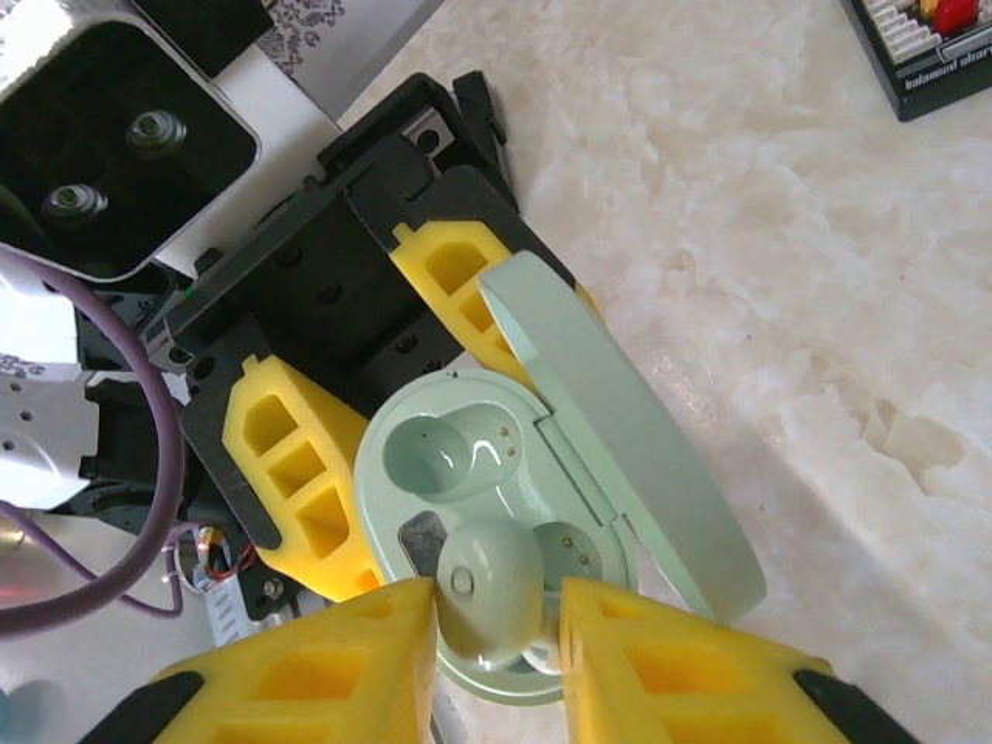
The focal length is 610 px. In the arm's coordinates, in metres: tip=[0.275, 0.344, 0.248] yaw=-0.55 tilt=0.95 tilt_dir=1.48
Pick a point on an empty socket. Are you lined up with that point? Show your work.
Empty socket: pixel (436, 456)
Where the gripper would land if it went straight down: (500, 608)
Gap right in the picture ≈ -0.015 m
Gap up in the picture ≈ 0.027 m
Picture right, in the arm's axes = (cos(yaw), sin(yaw)) = (cos(-0.55), sin(-0.55)) = (0.853, -0.523)
Picture up, in the arm's axes = (-sin(yaw), cos(yaw)) = (0.523, 0.853)
Move = gap right × picture right + gap up × picture up = -0.015 × (0.853, -0.523) + 0.027 × (0.523, 0.853) = (0.001, 0.031) m
New position = tip + move = (0.275, 0.344) + (0.001, 0.031) = (0.276, 0.375) m
Length of the move = √(0.001² + 0.031²) = 0.031 m
Lined up (within 0.02 m)? 0.031 ≥ 0.02, so no
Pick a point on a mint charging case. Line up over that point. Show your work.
Mint charging case: pixel (396, 513)
Where the gripper would land if it went straight down: (500, 608)
Gap right in the picture ≈ -0.020 m
Gap up in the picture ≈ 0.016 m
Picture right, in the arm's axes = (cos(yaw), sin(yaw)) = (cos(-0.55), sin(-0.55)) = (0.853, -0.523)
Picture up, in the arm's axes = (-sin(yaw), cos(yaw)) = (0.523, 0.853)
Move = gap right × picture right + gap up × picture up = -0.020 × (0.853, -0.523) + 0.016 × (0.523, 0.853) = (-0.009, 0.024) m
New position = tip + move = (0.275, 0.344) + (-0.009, 0.024) = (0.266, 0.368) m
Length of the move = √((-0.009)² + 0.024²) = 0.026 m
Lined up to begin with (within 0.02 m)? 0.026 ≥ 0.02, so no
